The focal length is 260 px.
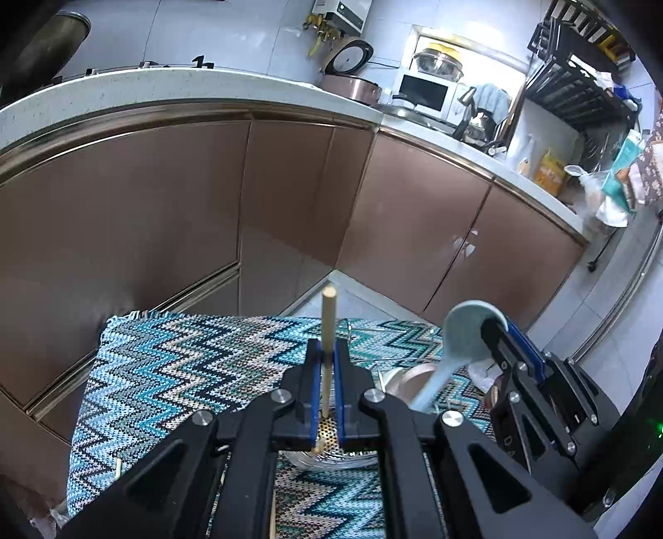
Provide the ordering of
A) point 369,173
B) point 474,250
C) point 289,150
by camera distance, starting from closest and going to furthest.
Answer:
1. point 289,150
2. point 474,250
3. point 369,173

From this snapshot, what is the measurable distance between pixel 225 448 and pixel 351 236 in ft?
3.408

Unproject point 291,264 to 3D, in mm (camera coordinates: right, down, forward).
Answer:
(-114, -46, 790)

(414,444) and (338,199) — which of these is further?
(338,199)

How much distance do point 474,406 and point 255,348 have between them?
350 mm

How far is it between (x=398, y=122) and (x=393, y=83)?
652 millimetres

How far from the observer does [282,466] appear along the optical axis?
0.219m

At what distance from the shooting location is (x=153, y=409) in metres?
0.221

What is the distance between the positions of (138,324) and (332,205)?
26.66 inches

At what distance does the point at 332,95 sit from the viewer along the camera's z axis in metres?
0.480

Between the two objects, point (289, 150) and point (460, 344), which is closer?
point (460, 344)

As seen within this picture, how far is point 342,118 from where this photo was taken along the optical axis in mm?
581

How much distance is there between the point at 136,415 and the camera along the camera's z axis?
20.5 cm

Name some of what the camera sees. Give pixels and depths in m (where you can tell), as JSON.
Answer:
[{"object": "pale wooden chopstick", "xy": [330, 315]}, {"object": "zigzag blue cloth", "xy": [187, 373], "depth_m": 0.273}, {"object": "pale blue ceramic spoon", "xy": [466, 332]}, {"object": "pinkish cup", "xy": [414, 371], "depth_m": 0.195}, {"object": "clear glass holder", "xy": [352, 458]}]

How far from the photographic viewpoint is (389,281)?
1.071m

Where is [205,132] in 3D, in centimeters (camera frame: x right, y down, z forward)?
(-18.0, -21.7, 29.7)

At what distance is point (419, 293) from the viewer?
1.019m

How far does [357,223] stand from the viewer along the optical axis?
1.022 m
